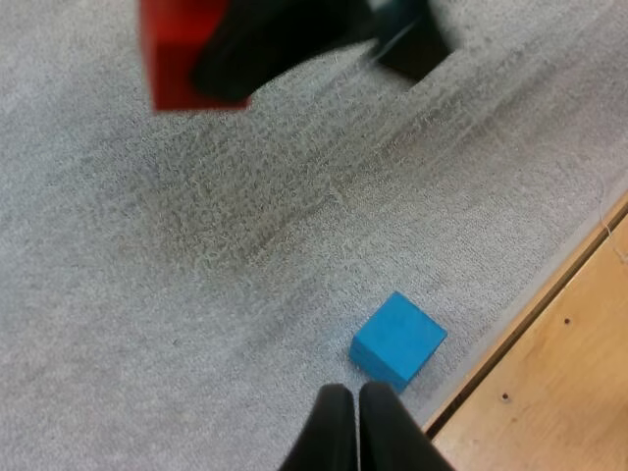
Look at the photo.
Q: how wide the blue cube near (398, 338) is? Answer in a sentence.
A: The true width of the blue cube near (398, 338) is 1.6 in.
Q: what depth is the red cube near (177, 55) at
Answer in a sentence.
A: The distance between the lens and the red cube near (177, 55) is 8.5 in.
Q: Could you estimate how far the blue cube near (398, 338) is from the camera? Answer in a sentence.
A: From where the picture was taken, the blue cube near (398, 338) is about 13.3 in away.
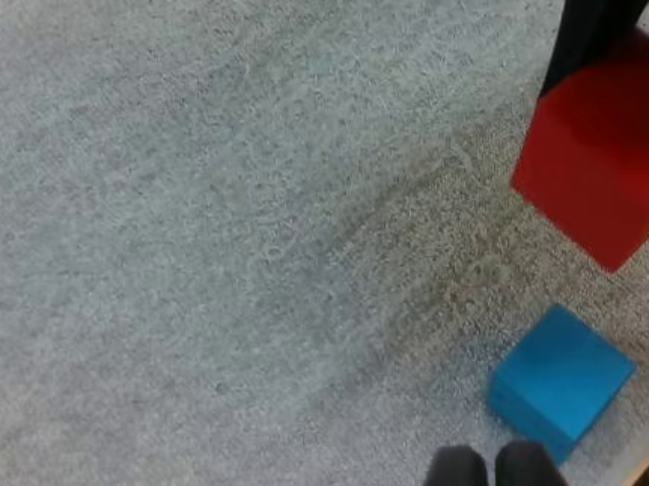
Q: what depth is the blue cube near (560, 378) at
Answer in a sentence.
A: The distance between the lens and the blue cube near (560, 378) is 13.4 in.
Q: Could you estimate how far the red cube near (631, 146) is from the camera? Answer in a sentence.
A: From where the picture was taken, the red cube near (631, 146) is about 8.8 in away.
